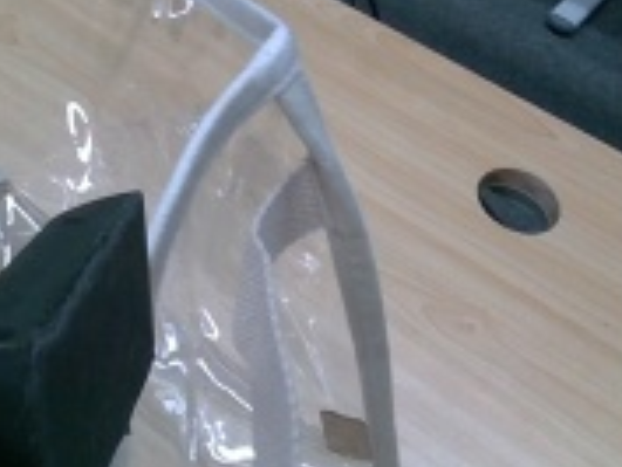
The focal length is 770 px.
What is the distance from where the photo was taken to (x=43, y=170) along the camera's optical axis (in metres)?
0.395

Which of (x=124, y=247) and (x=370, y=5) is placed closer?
(x=124, y=247)

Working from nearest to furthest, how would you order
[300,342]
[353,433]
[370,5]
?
[353,433] < [300,342] < [370,5]

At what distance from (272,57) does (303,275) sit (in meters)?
0.222

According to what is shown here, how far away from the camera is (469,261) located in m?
0.403

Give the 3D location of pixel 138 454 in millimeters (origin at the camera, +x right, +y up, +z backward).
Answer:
(-69, -89, -317)

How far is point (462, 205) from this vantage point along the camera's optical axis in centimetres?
42.6

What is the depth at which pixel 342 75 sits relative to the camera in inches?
18.82

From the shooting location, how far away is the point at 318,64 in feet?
1.579

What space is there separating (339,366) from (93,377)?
0.281m

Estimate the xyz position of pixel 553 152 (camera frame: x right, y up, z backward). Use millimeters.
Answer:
(149, 50, -462)

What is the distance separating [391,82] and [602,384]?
22.2cm

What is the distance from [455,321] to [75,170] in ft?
0.682

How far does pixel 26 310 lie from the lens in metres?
0.072

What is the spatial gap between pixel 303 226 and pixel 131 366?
115 mm

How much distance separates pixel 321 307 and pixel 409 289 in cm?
4.7

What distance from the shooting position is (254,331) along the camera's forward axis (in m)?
0.181

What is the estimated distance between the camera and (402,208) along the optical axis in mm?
418

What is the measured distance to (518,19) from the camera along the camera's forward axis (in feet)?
5.342

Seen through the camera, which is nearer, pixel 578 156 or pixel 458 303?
pixel 458 303

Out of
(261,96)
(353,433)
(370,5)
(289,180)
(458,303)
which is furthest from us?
(370,5)

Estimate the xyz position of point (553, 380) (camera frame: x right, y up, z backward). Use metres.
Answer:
(0.116, -0.070, -0.366)

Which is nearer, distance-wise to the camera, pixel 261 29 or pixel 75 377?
pixel 75 377
